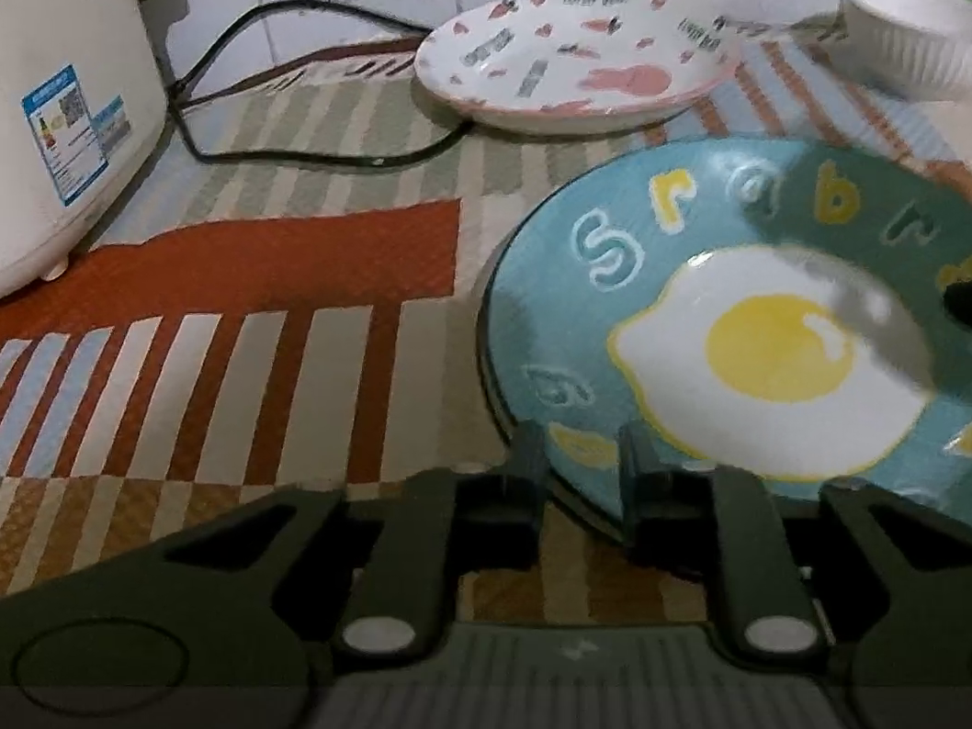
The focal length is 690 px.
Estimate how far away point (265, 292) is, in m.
0.29
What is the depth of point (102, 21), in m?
0.32
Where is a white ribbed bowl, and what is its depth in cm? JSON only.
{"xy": [926, 45], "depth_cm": 34.4}
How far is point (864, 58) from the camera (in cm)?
39.5
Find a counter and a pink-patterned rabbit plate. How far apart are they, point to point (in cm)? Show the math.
Counter: pixel (220, 306), depth ≈ 29.0 cm
Pink-patterned rabbit plate: pixel (568, 68), depth ≈ 43.3 cm
Offset across the image ≈ 22.0 cm
Depth offset = 43.3 - 29.0 = 14.3 cm
Distance = √(offset across the image² + depth offset²) = √(22.0² + 14.3²) = 26.2 cm
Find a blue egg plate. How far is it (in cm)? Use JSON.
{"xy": [762, 332], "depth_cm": 23.8}
